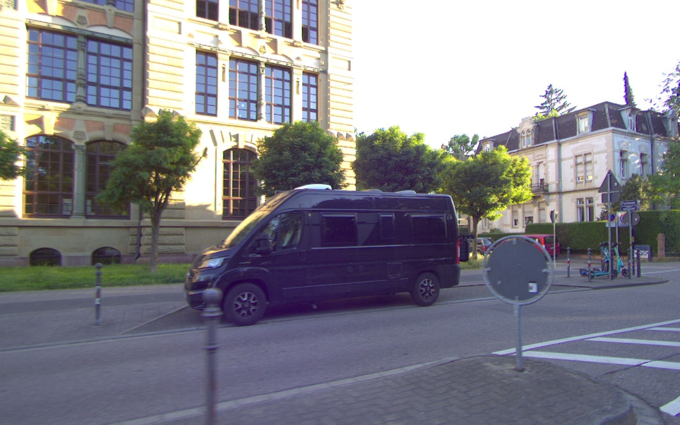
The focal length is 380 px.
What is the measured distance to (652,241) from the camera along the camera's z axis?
80.3ft

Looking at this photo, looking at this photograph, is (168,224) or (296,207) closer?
(296,207)

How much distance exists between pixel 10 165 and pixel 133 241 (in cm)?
637

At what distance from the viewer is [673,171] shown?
3182 centimetres

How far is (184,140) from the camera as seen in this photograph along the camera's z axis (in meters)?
12.5

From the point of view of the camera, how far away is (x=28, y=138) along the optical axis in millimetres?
16987

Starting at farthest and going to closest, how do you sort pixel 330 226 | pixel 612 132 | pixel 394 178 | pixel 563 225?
pixel 612 132, pixel 563 225, pixel 394 178, pixel 330 226

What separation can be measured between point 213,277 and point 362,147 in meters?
11.3

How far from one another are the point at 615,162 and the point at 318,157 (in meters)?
31.4

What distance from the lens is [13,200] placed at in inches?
624

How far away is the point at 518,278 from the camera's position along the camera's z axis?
3831mm

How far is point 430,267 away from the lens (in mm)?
8775

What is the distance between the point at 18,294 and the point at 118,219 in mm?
8761

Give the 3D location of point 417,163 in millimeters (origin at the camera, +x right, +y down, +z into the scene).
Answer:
(3237, -1971, 15817)

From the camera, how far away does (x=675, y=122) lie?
37.4m

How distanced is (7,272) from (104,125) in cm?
789

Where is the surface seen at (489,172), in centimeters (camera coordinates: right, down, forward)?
(699, -178, 1770)

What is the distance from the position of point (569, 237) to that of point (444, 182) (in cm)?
1611

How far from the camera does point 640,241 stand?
2509cm

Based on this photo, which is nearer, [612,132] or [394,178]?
[394,178]

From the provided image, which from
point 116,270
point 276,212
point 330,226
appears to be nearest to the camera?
point 276,212

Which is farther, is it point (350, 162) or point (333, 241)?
point (350, 162)

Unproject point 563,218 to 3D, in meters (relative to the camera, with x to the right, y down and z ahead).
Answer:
(21.39, 0.54, 36.11)
